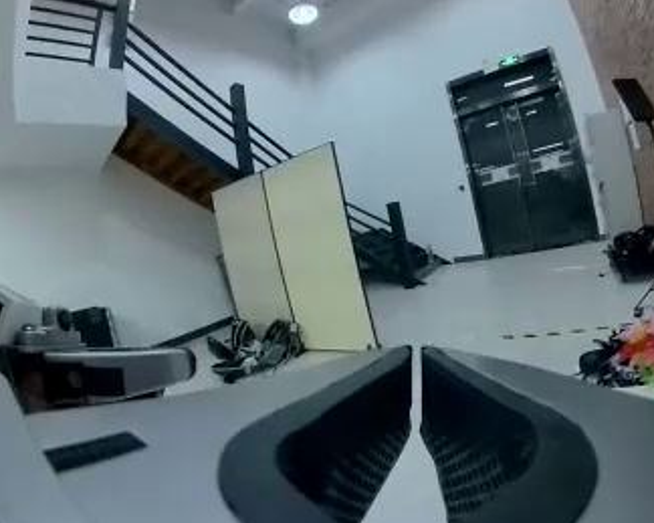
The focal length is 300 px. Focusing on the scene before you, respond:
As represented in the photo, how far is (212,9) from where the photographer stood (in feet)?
15.14

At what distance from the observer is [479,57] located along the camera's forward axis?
3.92m

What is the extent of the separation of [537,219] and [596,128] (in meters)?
1.87

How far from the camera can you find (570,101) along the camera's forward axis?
3.19m

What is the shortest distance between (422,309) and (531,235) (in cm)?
255.9

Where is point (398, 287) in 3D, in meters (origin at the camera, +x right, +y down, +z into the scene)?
(1.087, 0.427, 4.688)

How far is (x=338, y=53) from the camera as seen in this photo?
5704 millimetres

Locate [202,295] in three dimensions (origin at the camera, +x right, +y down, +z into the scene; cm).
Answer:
(-185.0, 53.2, 470.6)

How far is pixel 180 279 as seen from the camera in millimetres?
4498

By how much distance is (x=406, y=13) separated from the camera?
4504mm

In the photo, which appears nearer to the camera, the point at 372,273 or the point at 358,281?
the point at 358,281

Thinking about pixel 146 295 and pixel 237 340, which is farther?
pixel 146 295

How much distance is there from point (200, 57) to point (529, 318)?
604.4 centimetres

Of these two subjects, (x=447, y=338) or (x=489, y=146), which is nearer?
(x=447, y=338)

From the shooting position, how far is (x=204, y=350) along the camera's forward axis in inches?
153.19

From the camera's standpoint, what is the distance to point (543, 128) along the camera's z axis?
3634 mm

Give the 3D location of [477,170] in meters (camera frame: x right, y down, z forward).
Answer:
(2.536, -1.530, 4.598)

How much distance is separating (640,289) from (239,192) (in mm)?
3998

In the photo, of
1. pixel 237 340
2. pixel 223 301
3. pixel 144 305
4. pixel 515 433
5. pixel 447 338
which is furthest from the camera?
pixel 223 301

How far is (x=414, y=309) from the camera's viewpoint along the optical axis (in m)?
3.49

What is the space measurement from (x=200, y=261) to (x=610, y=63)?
6142 millimetres

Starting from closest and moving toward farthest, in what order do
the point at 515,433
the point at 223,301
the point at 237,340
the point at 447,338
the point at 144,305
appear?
the point at 515,433 → the point at 447,338 → the point at 237,340 → the point at 144,305 → the point at 223,301

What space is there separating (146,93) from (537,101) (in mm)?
6017
